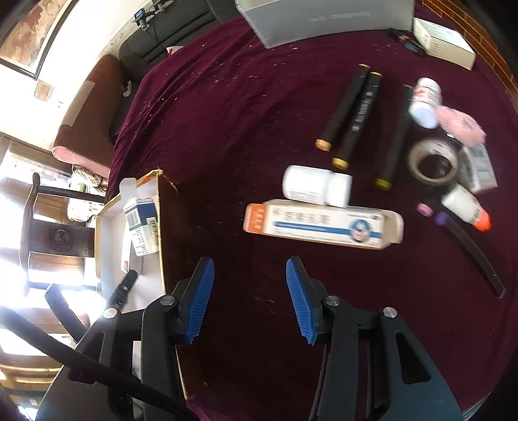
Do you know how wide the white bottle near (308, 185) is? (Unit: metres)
0.030 m.

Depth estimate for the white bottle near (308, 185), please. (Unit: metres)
0.160 m.

